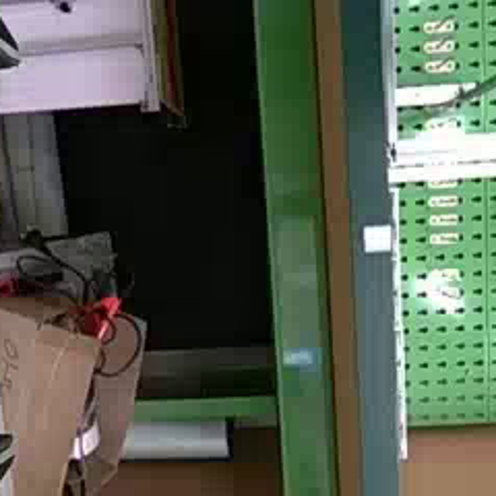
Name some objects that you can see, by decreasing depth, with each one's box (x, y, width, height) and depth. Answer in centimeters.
white roll: [122, 422, 107, 39]; 115.6 cm
black cable: [23, 229, 70, 75]; 81.2 cm
red clamp: [83, 296, 39, 45]; 76.5 cm

